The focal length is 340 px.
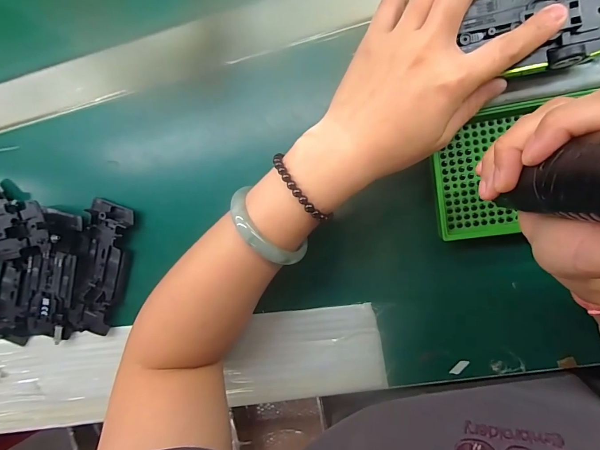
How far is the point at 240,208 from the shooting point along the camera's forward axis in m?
0.228

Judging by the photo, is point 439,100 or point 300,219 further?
point 300,219

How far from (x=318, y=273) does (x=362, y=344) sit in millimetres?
73

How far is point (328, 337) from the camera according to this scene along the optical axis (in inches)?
11.73

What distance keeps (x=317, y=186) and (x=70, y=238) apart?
25.9 centimetres

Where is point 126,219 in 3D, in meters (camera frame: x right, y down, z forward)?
(-0.155, -0.005, 0.330)

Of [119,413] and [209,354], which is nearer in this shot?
[119,413]

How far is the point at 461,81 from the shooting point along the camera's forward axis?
18.2 cm

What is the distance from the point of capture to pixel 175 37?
11.97 inches

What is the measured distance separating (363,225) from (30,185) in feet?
1.102

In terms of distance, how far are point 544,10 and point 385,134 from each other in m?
0.117

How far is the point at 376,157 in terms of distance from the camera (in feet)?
0.663

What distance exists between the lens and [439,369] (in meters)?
0.279

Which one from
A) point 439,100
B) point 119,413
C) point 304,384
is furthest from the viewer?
point 304,384

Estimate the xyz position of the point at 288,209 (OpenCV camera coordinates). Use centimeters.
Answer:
(-0.6, -1.0, 21.4)

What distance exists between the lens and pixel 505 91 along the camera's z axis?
214 millimetres

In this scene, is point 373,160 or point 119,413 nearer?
point 373,160

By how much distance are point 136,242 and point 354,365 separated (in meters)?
0.231

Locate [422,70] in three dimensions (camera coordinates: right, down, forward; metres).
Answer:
(0.069, -0.087, 0.185)

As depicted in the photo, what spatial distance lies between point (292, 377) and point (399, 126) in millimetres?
240

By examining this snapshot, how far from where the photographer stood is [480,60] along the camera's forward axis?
18.2 cm

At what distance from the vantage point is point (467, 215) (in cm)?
24.8

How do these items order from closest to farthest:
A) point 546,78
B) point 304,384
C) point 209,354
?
1. point 546,78
2. point 209,354
3. point 304,384
